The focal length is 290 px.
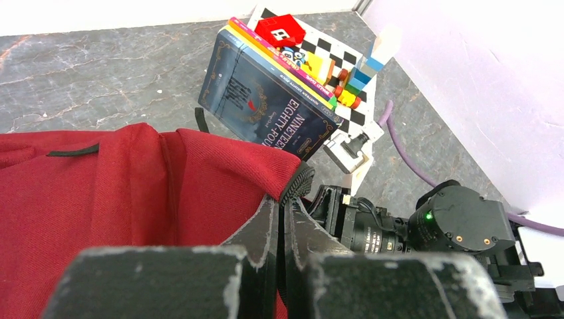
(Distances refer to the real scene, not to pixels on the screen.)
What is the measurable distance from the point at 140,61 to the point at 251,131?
228mm

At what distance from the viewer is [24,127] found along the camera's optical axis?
1.239 ft

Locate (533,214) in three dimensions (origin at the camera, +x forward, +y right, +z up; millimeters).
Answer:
(691, 600, -133)

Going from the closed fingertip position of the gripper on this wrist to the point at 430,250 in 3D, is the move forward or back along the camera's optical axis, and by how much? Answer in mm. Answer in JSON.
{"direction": "forward", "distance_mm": 101}

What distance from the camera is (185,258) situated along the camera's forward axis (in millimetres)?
33

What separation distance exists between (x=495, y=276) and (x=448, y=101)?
1.992ft

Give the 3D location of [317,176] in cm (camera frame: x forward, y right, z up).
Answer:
(51.9, 5.6, -2.9)

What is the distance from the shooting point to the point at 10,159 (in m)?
0.29

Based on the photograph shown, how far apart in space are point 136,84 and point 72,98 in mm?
90

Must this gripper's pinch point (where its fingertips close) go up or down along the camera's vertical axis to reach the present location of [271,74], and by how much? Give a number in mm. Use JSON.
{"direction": "up", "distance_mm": 137}

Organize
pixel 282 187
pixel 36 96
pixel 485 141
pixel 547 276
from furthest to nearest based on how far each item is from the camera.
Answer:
pixel 485 141, pixel 36 96, pixel 547 276, pixel 282 187

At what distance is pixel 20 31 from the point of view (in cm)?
43.2

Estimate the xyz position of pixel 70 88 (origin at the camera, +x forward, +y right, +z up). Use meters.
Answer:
(0.424, -0.322, 0.107)

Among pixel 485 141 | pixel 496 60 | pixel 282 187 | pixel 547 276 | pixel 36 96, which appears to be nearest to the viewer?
pixel 282 187

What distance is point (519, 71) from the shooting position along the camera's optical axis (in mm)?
628

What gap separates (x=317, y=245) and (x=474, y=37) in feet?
2.63

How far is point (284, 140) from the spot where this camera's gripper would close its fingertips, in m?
0.31

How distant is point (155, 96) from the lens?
0.47 metres

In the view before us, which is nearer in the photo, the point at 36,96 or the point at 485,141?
the point at 36,96

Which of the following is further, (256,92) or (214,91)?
(214,91)

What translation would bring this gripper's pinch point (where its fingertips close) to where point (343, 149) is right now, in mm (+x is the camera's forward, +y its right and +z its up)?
(162, 63, 31)

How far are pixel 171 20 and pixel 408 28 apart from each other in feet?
2.01

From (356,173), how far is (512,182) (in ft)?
2.08

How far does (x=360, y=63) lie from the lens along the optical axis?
0.58m

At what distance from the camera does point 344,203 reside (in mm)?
284

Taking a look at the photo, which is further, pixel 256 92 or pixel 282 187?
pixel 256 92

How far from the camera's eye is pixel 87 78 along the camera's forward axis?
17.33 inches
